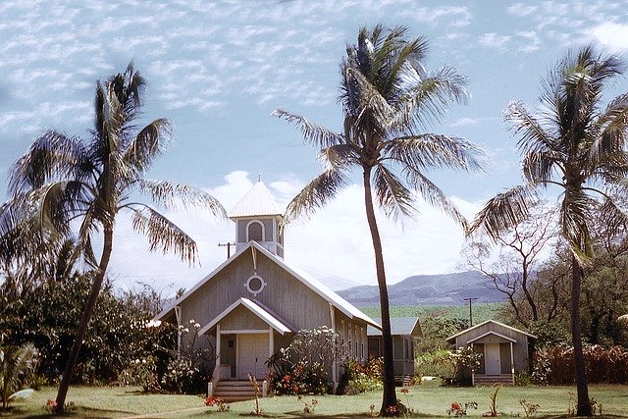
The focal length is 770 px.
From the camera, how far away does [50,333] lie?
2988 centimetres

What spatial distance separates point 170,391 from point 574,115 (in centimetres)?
1881

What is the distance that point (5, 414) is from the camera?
20406mm

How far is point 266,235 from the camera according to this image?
120ft

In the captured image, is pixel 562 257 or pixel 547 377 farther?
pixel 562 257

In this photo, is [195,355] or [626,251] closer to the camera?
[195,355]

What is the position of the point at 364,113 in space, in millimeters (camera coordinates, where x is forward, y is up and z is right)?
(21062, 2633, 1384)

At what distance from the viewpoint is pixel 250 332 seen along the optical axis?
3147 centimetres

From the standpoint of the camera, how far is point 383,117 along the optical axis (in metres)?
20.8

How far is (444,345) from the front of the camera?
57844 millimetres

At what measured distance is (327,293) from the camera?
1332 inches

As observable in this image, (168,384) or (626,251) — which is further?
(626,251)

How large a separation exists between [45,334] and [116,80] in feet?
39.8

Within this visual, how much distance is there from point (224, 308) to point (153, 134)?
13682mm

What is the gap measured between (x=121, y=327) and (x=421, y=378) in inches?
810

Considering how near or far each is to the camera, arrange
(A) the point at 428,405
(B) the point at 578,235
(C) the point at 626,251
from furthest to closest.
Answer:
1. (C) the point at 626,251
2. (A) the point at 428,405
3. (B) the point at 578,235

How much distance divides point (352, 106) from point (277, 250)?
1606cm

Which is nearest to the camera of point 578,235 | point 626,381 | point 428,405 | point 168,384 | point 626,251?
point 578,235

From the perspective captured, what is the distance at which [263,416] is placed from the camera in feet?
67.3

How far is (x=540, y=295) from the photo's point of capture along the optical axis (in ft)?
167

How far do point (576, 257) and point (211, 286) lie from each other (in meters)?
19.5

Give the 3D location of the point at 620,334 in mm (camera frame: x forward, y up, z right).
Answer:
(43375, -7027, 17291)

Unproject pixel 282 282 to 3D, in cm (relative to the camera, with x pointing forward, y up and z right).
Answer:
(3391, -320, -141)
